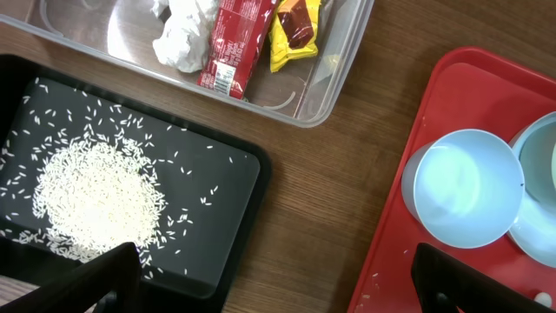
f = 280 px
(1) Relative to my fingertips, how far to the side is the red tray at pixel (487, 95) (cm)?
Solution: 24.5 centimetres right
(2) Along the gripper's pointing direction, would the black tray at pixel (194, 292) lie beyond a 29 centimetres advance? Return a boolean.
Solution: false
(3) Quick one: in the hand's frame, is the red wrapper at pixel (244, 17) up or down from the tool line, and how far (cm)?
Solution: 7.4 centimetres up
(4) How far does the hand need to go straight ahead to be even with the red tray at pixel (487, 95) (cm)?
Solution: 25.6 centimetres
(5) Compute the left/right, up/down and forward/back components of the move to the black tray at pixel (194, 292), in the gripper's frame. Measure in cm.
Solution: 8.9 centimetres left; 18.7 centimetres down; 13.3 centimetres forward
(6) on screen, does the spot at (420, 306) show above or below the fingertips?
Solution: below
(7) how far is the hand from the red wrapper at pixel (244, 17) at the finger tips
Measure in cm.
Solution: 22.3 centimetres
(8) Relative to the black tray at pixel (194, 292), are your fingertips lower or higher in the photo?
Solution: higher
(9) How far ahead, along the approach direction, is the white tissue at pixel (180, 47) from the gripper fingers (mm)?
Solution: 182 millimetres
